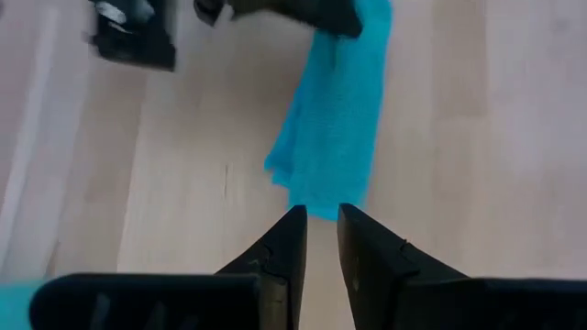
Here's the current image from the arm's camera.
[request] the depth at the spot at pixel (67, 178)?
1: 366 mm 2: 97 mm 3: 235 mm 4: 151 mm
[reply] 3
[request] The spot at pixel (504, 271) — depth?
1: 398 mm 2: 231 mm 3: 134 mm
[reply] 2
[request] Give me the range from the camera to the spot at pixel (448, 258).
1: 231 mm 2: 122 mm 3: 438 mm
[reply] 1
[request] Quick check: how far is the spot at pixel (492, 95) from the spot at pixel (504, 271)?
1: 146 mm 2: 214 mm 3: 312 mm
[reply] 1
